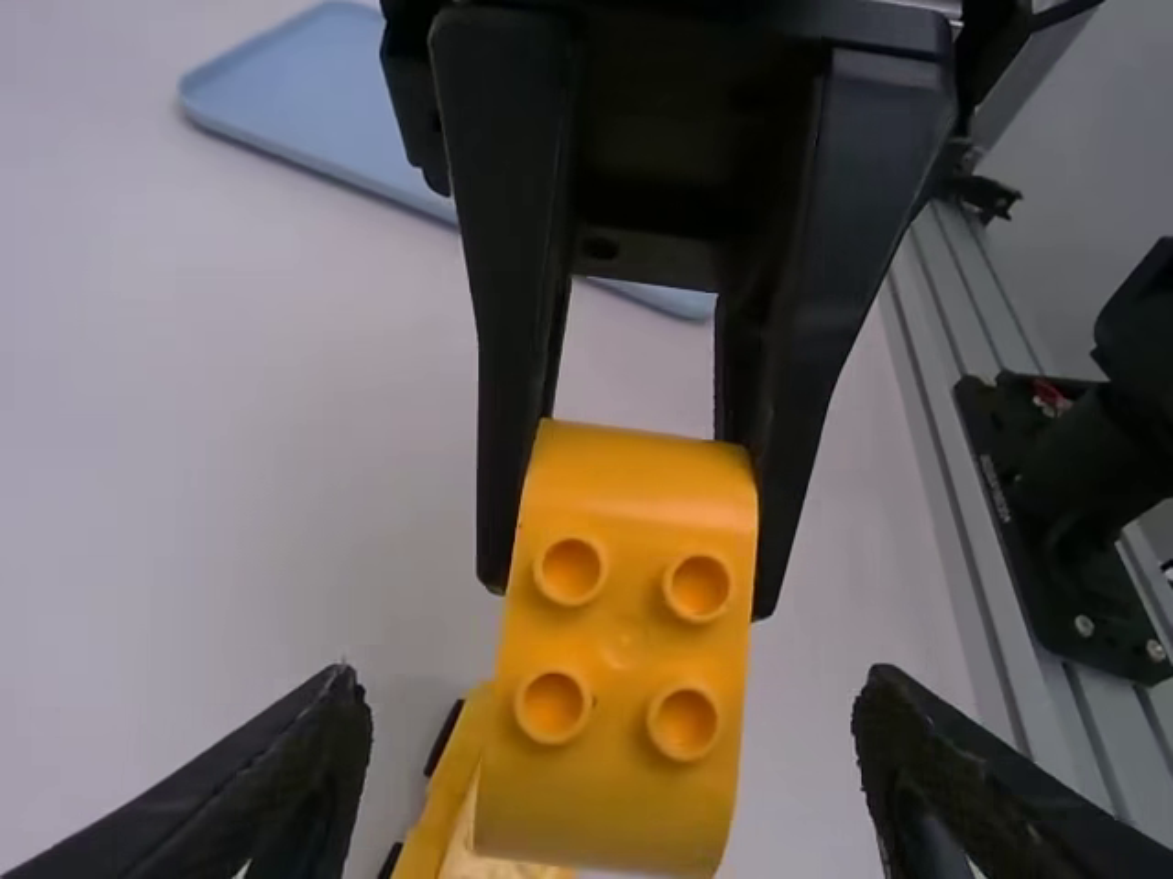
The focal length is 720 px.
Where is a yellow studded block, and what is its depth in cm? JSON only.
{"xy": [609, 760], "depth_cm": 8.5}
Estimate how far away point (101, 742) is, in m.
0.217
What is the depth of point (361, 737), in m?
0.093
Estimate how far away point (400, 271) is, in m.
0.412
